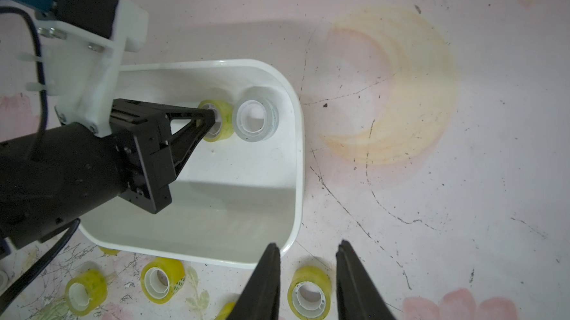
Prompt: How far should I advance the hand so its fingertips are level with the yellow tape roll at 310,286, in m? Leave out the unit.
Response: 0.081

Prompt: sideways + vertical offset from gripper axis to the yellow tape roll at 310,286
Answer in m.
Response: 0.004 to the right, 0.166 down

